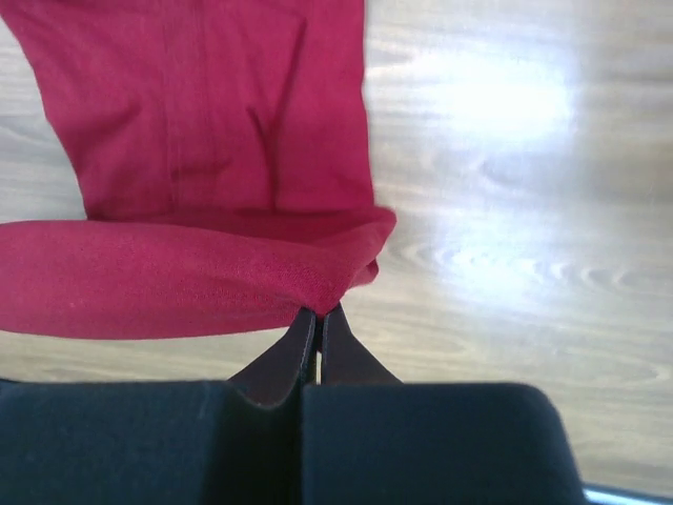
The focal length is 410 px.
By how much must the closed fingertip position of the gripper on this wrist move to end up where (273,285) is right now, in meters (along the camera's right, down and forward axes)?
(-0.017, -0.009, -0.003)

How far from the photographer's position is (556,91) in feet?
0.900

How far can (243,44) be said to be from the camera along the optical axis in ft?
0.930

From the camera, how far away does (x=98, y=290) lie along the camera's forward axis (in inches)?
6.55

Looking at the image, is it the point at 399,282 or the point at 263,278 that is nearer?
the point at 263,278

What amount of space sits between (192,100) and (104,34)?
2.97 inches

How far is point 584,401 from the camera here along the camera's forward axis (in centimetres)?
33.9

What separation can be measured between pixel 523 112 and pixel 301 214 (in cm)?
17.1

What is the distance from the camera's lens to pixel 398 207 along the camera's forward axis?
0.309 metres

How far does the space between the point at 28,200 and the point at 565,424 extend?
0.491 m

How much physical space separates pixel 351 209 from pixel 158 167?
0.152m

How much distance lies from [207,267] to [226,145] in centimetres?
17.6

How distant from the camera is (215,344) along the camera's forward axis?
362 mm

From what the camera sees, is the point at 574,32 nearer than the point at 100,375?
Yes

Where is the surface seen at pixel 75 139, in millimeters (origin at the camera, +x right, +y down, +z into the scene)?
(-203, -89, 314)

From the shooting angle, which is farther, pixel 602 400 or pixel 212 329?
pixel 602 400

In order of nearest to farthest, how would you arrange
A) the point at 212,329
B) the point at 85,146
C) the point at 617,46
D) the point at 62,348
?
1. the point at 212,329
2. the point at 617,46
3. the point at 85,146
4. the point at 62,348

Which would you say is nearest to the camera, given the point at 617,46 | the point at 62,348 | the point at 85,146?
the point at 617,46

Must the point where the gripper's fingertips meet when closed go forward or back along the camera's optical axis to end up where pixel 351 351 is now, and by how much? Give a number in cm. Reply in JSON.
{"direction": "back", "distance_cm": 5.3}

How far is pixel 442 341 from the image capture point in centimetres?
33.8

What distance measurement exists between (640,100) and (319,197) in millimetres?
226

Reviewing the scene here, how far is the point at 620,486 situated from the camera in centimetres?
36.0

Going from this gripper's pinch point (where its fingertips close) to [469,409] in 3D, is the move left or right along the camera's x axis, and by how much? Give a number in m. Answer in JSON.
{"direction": "right", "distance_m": 0.016}

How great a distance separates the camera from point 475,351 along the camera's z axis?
0.337 metres

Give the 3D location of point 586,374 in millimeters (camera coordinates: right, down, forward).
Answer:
(201, 97, 332)

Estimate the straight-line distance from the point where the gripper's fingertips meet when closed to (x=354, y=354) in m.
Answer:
0.055

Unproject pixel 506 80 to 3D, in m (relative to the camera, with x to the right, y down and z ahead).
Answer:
(0.112, -0.117, 0.276)
